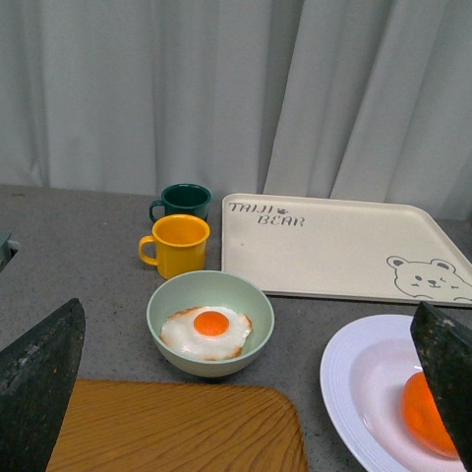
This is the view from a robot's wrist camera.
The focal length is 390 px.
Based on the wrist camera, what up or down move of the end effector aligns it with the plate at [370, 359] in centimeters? down: 25.2
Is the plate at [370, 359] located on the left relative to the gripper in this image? No.
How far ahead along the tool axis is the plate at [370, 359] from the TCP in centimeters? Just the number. 22.0
